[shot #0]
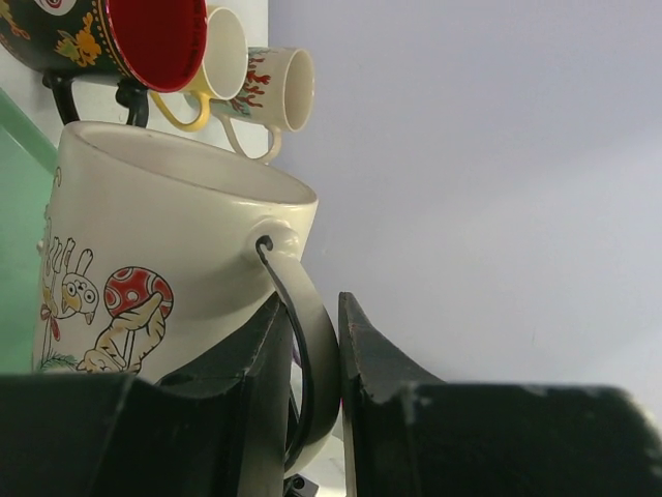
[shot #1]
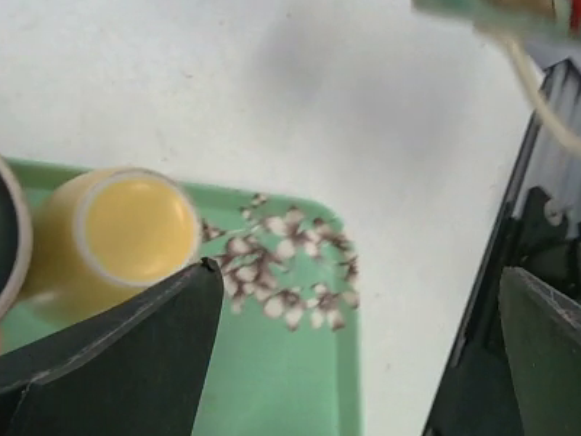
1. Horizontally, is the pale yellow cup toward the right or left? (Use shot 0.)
left
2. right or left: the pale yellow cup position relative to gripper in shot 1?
left
